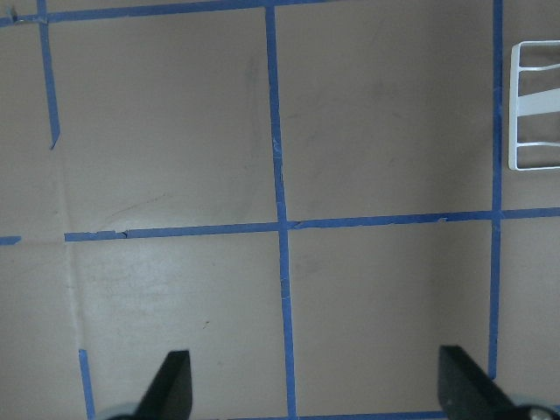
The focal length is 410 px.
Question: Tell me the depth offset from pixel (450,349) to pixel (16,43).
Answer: 0.298 metres.

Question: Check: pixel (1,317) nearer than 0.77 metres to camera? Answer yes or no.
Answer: Yes.

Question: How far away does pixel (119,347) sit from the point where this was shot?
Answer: 0.484 metres.

